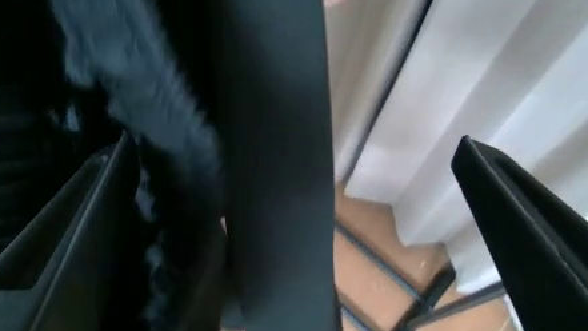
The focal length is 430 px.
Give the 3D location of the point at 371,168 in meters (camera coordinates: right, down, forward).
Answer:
(0.194, 0.009, 1.103)

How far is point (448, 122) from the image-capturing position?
85.9cm

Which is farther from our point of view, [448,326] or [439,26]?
[448,326]

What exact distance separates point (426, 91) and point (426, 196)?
330 mm

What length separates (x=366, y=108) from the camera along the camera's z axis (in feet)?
3.19

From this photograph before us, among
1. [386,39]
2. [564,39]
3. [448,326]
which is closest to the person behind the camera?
[564,39]

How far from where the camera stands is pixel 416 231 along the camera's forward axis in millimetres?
1104

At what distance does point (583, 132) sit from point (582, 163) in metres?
0.07

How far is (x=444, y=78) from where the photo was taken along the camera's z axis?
0.75m

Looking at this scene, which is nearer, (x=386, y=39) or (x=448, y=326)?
(x=386, y=39)

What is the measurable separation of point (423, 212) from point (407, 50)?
45.4 centimetres

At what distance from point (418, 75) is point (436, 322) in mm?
640

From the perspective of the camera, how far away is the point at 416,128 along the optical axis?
0.90m

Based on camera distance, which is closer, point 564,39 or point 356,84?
point 564,39

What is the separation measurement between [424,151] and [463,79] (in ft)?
0.86

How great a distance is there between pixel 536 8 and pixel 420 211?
59.8 centimetres

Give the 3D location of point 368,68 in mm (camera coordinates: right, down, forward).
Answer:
(144, -187, 849)

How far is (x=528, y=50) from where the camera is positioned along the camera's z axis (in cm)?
61.5

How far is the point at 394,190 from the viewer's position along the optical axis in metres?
1.14

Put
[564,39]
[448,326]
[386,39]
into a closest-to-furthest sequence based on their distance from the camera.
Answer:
[564,39]
[386,39]
[448,326]

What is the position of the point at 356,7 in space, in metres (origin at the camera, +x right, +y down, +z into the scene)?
(0.104, -0.265, 0.732)

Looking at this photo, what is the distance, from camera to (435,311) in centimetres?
100.7

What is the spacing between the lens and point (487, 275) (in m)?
1.10
